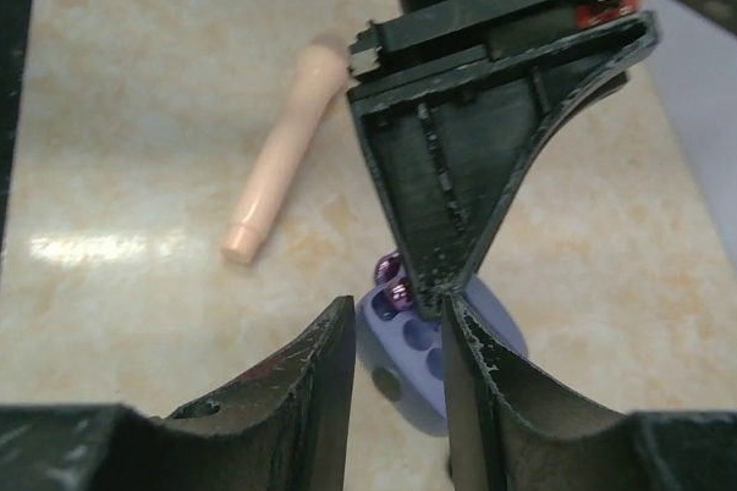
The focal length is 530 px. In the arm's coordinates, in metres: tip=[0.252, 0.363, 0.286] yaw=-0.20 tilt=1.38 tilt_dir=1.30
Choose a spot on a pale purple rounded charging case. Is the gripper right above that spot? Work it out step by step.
Pale purple rounded charging case: pixel (396, 337)
Where the gripper would land: (262, 436)
Gap right in the image ≈ 0.017 m
Gap up in the image ≈ 0.007 m
Image right, in the arm's axes = (cos(yaw), sin(yaw)) = (cos(-0.20), sin(-0.20)) = (0.980, -0.199)
Image up, in the arm's axes = (-sin(yaw), cos(yaw)) = (0.199, 0.980)
Move = gap right * image right + gap up * image up = 0.017 * (0.980, -0.199) + 0.007 * (0.199, 0.980) = (0.018, 0.003) m
Goal = tip + move = (0.252, 0.363) + (0.018, 0.003) = (0.270, 0.366) m
Length of the move = sqrt(0.018^2 + 0.003^2) = 0.018 m
Lined up (within 0.02 m)? 0.018 < 0.02, so yes
